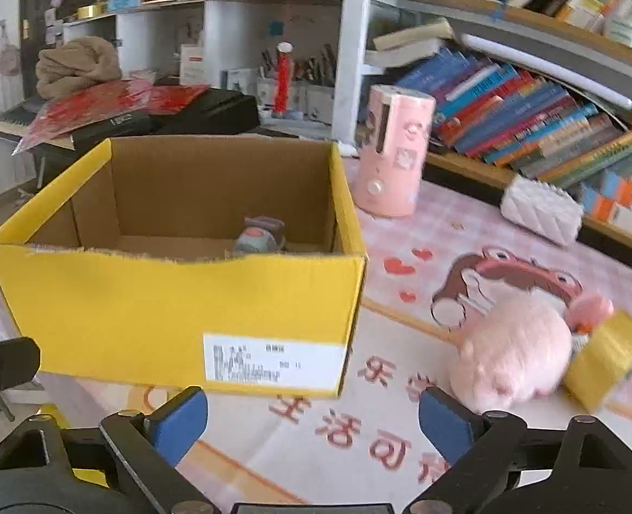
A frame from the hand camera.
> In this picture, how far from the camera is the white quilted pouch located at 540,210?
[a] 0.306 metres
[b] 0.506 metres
b
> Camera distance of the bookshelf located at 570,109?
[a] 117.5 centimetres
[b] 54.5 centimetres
b
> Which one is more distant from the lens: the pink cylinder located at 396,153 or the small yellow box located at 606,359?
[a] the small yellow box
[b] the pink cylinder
b
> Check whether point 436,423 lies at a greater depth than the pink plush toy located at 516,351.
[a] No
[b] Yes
a
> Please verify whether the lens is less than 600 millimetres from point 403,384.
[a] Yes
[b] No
a
